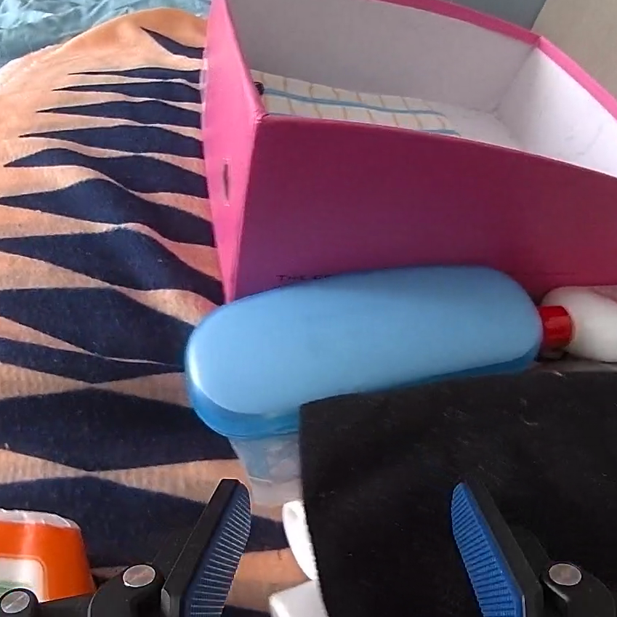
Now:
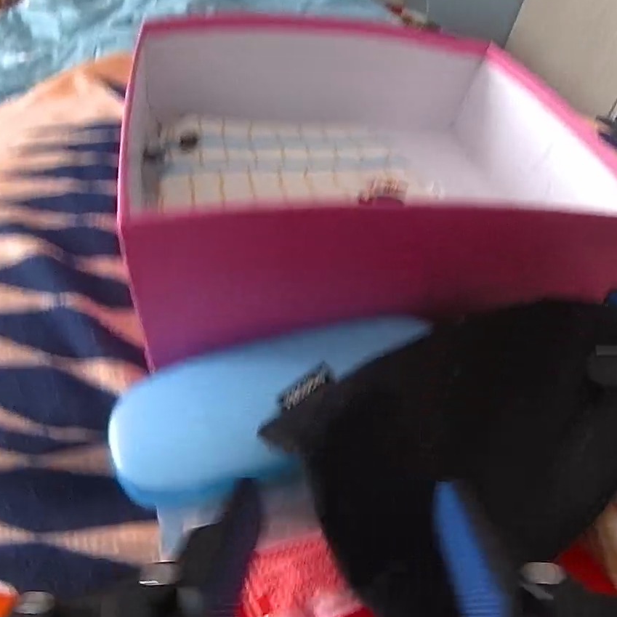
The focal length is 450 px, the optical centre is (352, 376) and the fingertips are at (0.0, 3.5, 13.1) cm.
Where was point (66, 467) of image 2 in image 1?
[129, 391]
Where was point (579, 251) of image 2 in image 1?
out of view
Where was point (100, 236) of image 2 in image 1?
[162, 172]
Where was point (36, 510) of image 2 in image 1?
[87, 445]
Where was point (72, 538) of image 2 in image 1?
[129, 476]
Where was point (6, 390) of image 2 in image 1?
[55, 314]
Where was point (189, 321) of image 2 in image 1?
[285, 245]
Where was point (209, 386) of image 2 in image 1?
[305, 311]
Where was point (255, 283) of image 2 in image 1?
[353, 213]
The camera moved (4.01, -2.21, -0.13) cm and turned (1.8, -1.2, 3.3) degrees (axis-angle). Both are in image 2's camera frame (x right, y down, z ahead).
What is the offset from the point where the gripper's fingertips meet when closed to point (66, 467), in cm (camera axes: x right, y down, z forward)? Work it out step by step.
In image 1: (129, 391)
Lens distortion: too large to triangulate
Depth ~ 16.4 cm
Right of the camera ~ -12.4 cm
Down from the camera ~ 4.0 cm
Offset = (right, down, depth) - fingertips = (-12.4, 4.0, 16.4) - (0.0, 3.5, 13.1) = (-12.4, 0.5, 3.3) cm
Is that point where the fingertips would close? no
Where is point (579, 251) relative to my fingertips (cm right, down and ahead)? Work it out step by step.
In image 1: out of view, so can't triangulate
Depth ~ 21.1 cm
Right of the camera ~ 12.1 cm
Down from the camera ~ -6.7 cm
Offset = (right, down, depth) - fingertips = (12.1, -6.7, 21.1) - (0.0, 3.5, 13.1) = (12.1, -10.2, 8.0) cm
Is that point where the fingertips would close? no
